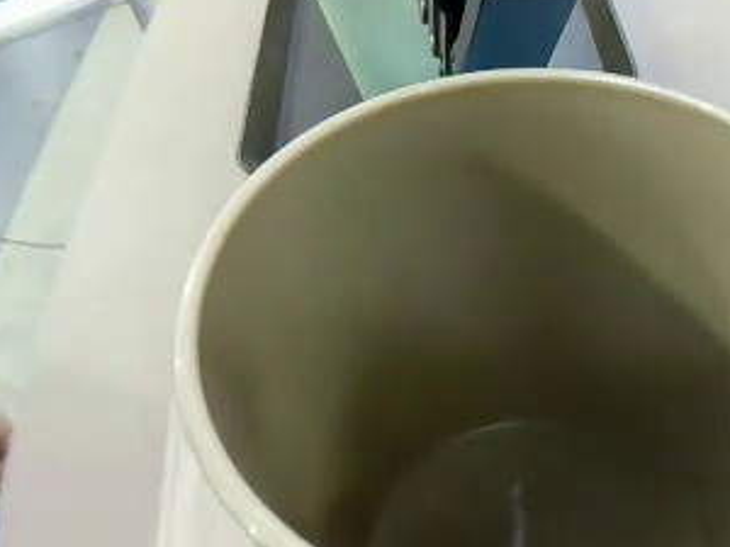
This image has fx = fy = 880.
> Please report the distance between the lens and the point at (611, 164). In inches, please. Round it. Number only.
5
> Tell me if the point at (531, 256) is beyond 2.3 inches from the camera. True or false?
true
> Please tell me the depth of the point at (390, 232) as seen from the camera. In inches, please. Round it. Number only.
5
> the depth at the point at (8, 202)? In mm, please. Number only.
2531
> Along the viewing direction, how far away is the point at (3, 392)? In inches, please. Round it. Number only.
79
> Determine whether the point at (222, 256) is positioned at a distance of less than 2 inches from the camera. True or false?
false
